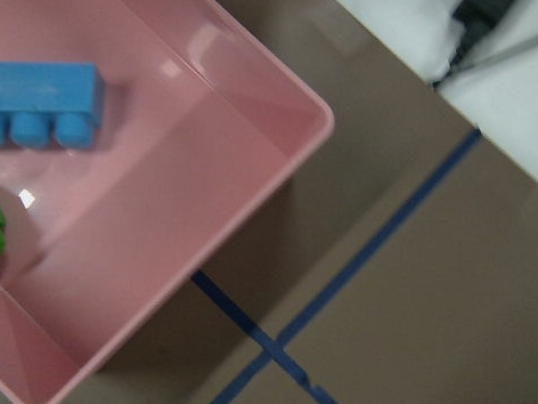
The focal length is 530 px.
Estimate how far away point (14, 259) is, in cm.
39.2
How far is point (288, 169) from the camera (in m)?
0.31
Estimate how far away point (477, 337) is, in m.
0.39
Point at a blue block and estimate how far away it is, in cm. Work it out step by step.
Location: (24, 101)
Edges: (30, 147), (32, 63)
Span in pixels = √((32 - 30)² + (147 - 63)²) = 84 px
Actual span ≈ 6.0 cm
Distance = focal length × actual span / span in pixels = 530 × 6.0 / 84 = 37.9 cm
